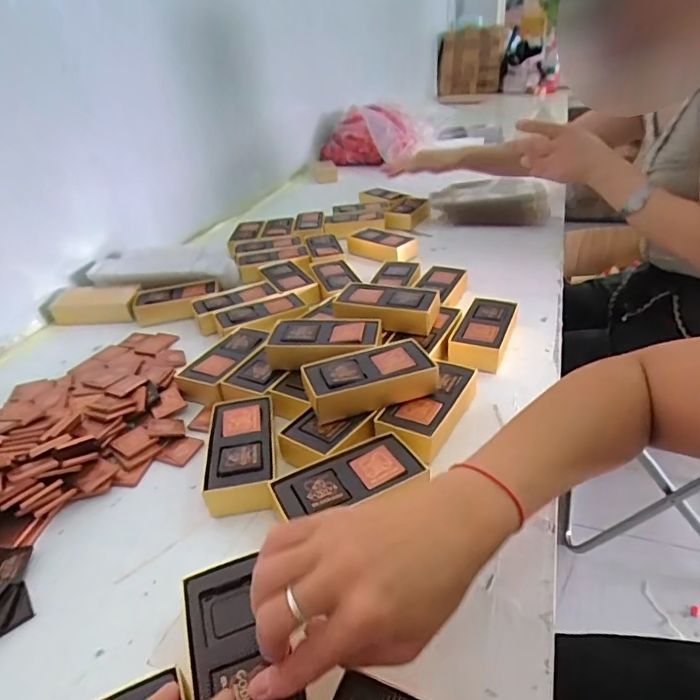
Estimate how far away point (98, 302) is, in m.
0.708
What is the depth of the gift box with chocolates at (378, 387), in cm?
45.5
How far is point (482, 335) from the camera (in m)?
0.555
